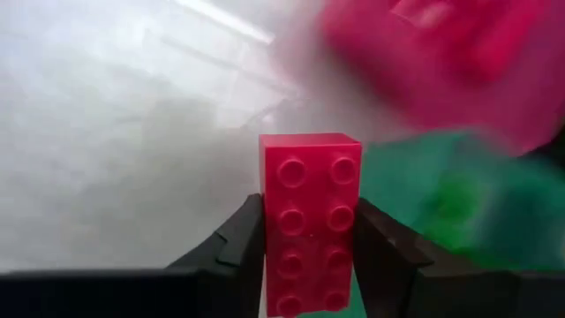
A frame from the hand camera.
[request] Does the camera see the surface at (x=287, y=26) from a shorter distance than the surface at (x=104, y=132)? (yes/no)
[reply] no
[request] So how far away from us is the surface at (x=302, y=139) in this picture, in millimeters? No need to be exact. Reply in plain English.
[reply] That's 95 millimetres.
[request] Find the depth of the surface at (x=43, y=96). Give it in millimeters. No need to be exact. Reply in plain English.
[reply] About 127 millimetres.
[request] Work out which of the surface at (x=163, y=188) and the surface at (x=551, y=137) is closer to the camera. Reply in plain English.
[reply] The surface at (x=163, y=188) sits closer.
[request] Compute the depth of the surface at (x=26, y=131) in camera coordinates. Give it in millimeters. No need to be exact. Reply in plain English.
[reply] The surface at (x=26, y=131) sits about 127 millimetres away.
